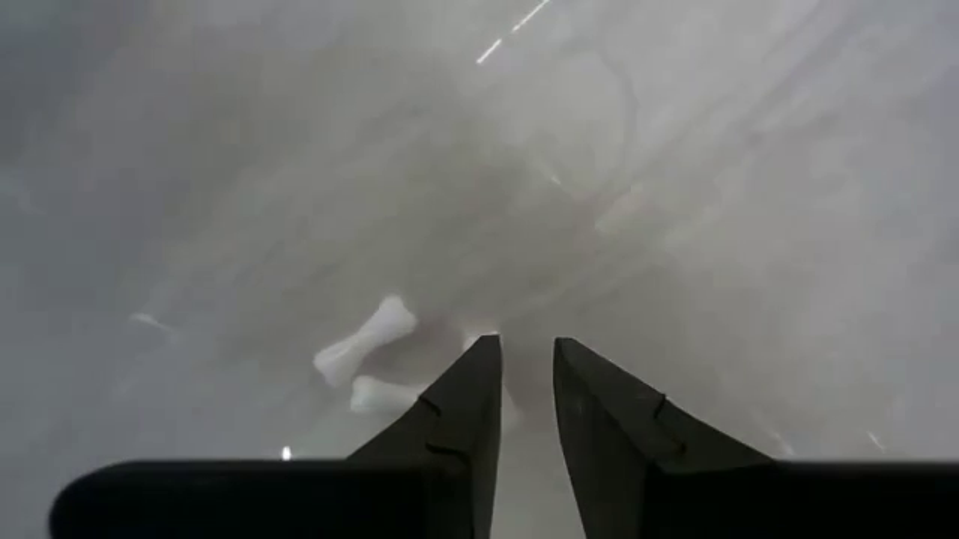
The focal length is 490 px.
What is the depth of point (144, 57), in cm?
10.0
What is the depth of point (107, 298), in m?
0.107
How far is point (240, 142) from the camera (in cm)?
10.4
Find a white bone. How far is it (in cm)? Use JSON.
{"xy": [391, 324], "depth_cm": 11.2}
